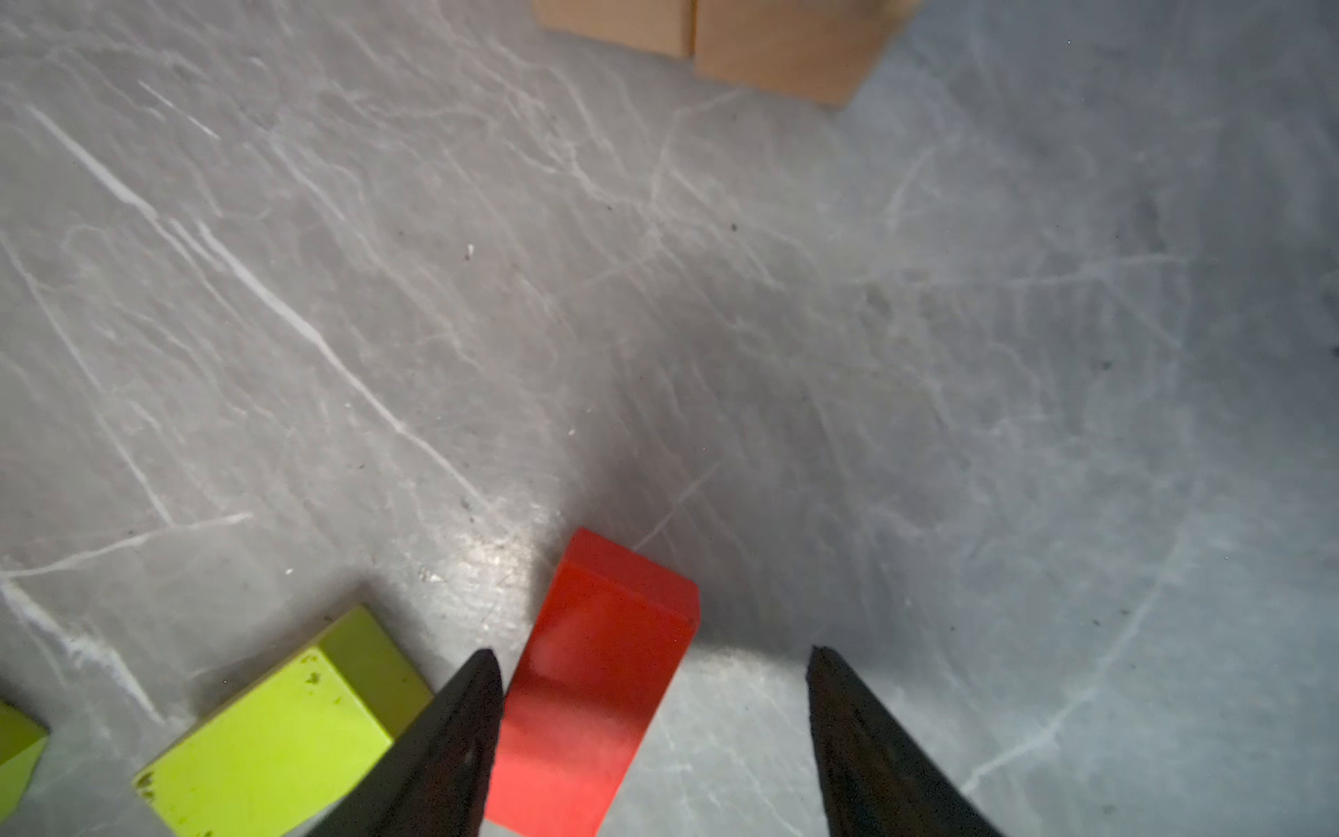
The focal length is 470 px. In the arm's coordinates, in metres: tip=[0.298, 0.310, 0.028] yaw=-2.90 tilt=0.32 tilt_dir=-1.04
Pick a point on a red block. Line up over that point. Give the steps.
Red block: pixel (616, 626)
Going straight down, the gripper lands at: (648, 674)
Gap right in the picture ≈ -0.005 m
Gap up in the picture ≈ 0.012 m
Picture right, in the arm's axes = (cos(yaw), sin(yaw)) = (cos(-2.90), sin(-2.90)) = (-0.971, -0.239)
Picture up, in the arm's axes = (-sin(yaw), cos(yaw)) = (0.239, -0.971)
Move = gap right · picture right + gap up · picture up = -0.005 · (-0.971, -0.239) + 0.012 · (0.239, -0.971) = (0.008, -0.010) m
Target = tip + move = (0.298, 0.310) + (0.008, -0.010) = (0.306, 0.300) m
Distance to move = √(0.008² + (-0.010)²) = 0.013 m
Lined up before the move (within 0.02 m)? 0.013 < 0.02, so yes
